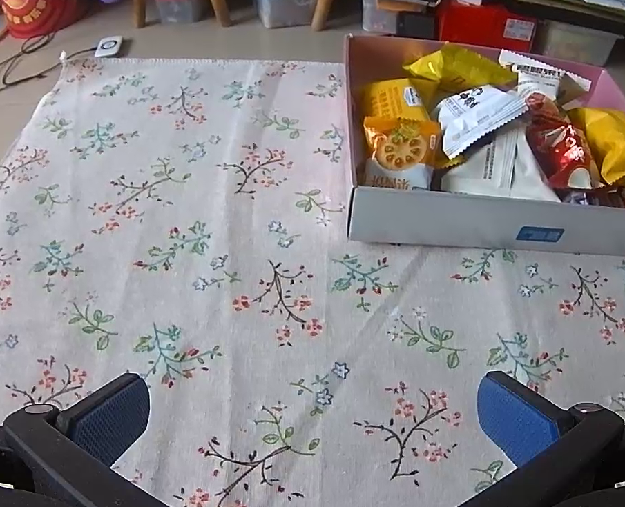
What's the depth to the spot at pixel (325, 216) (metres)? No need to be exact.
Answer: 0.35 m
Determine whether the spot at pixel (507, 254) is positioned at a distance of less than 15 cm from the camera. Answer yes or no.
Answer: no
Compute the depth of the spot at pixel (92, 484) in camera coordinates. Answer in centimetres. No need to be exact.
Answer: 7 cm
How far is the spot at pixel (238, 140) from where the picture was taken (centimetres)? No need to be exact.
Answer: 39 cm
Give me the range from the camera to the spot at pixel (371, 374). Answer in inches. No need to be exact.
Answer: 11 in
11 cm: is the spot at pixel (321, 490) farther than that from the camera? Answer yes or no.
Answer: yes
